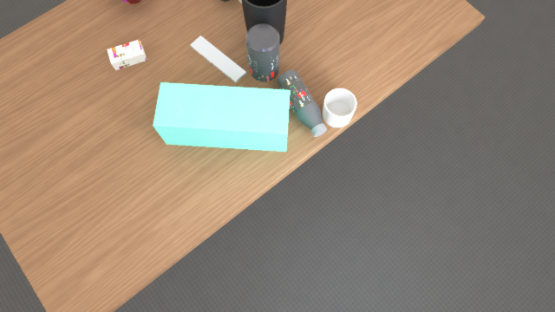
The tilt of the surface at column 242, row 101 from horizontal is 0°.
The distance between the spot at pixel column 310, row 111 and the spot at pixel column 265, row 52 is 5.7 inches.
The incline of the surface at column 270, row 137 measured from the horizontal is 90°.
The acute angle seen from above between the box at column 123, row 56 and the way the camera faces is 69°.
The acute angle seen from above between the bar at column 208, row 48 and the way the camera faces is 49°.
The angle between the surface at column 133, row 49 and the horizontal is 0°.
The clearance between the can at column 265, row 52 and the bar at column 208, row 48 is 0.3 inches.
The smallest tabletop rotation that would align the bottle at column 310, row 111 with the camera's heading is 28°.
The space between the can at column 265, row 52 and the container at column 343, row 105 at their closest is 4.9 inches.
